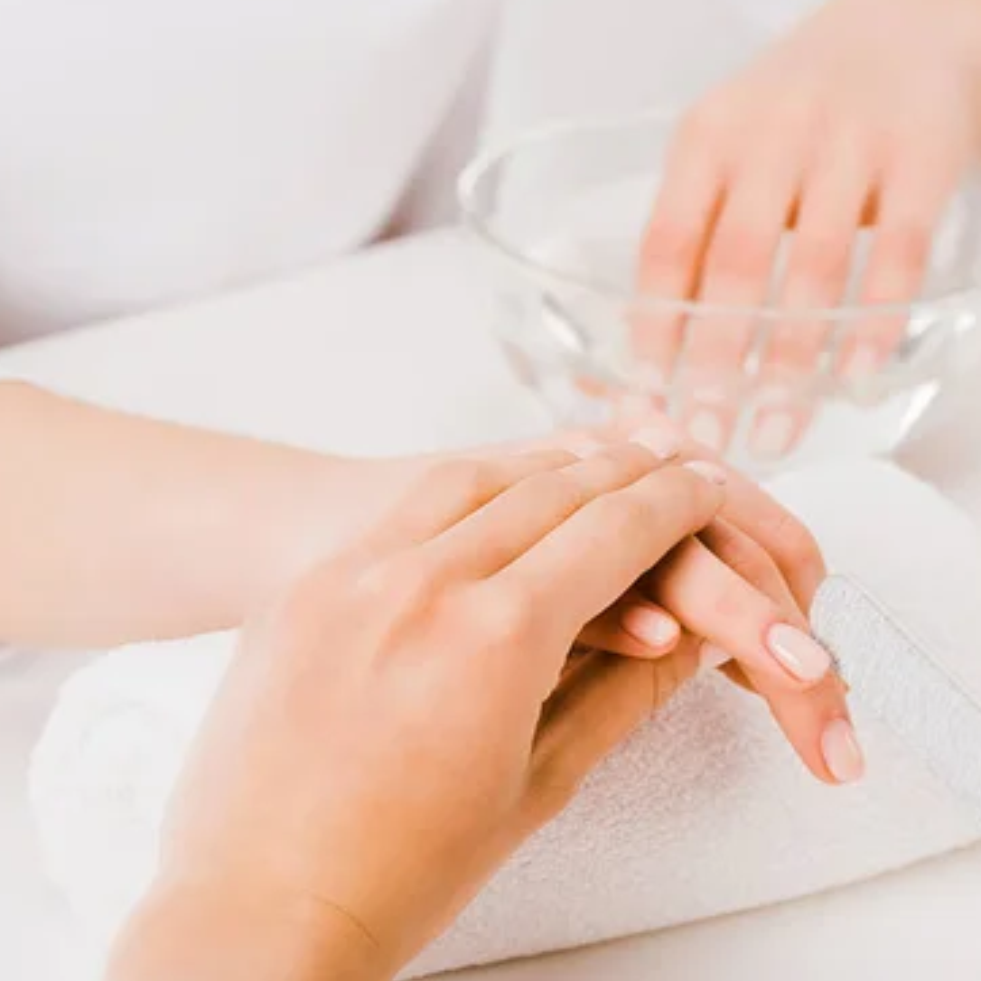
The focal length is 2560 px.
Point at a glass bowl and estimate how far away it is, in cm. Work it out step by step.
Position in the image: (719, 350)
Endpoints: (470, 231), (974, 367)
Span in pixels = √((974 - 470)² + (367 - 231)²) = 522 px
Physical span ≈ 17.4 cm
Depth = focal length × physical span / span in pixels = 2560 × 17.4 / 522 = 85.3 cm
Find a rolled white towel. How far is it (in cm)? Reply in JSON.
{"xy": [640, 803], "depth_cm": 70.7}
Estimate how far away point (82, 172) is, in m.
1.003
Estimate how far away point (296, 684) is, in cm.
66.2
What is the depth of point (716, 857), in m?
0.705
